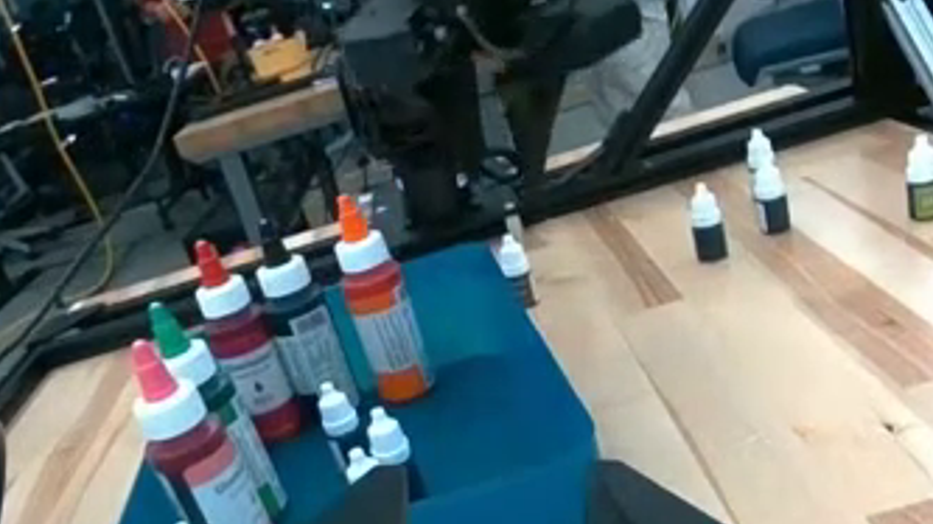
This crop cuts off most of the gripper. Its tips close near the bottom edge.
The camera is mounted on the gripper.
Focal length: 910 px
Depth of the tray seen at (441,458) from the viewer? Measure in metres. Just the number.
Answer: 0.464
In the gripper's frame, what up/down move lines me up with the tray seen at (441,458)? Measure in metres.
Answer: 0.155 down
